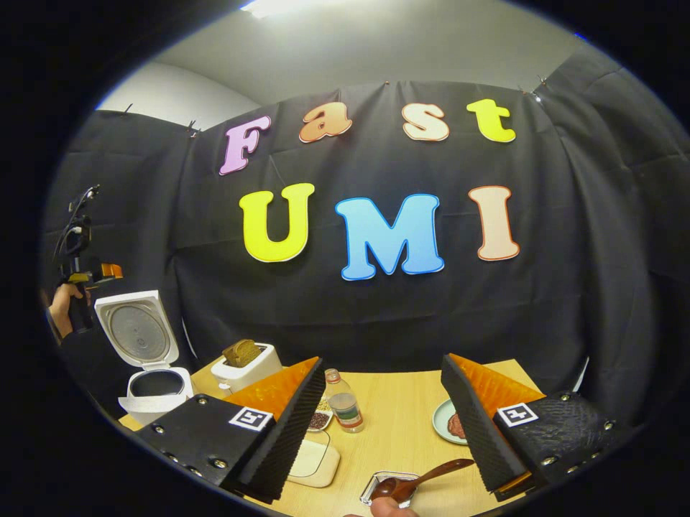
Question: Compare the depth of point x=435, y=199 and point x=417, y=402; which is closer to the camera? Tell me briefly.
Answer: Point x=417, y=402.

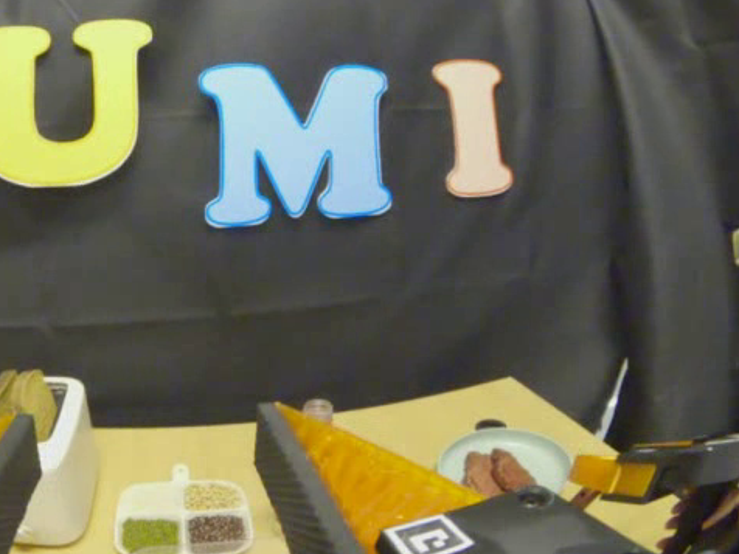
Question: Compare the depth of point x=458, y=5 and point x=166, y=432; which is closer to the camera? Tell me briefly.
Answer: Point x=166, y=432.

